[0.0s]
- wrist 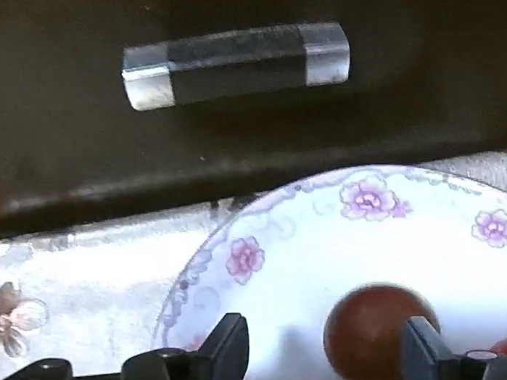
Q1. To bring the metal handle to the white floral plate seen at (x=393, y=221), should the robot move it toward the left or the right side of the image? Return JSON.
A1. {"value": "right"}

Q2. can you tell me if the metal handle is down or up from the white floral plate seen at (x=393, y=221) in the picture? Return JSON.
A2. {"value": "up"}

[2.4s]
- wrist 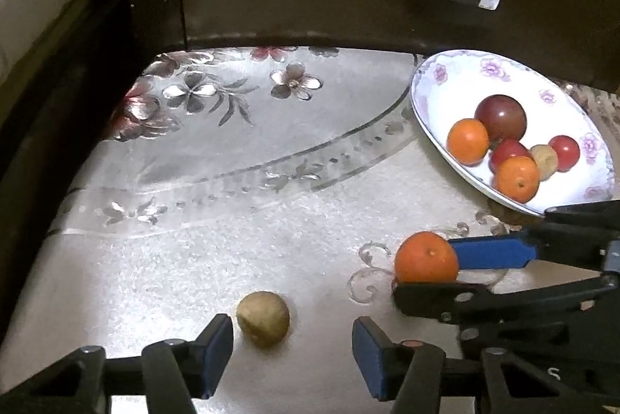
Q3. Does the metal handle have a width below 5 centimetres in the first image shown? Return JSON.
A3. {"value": true}

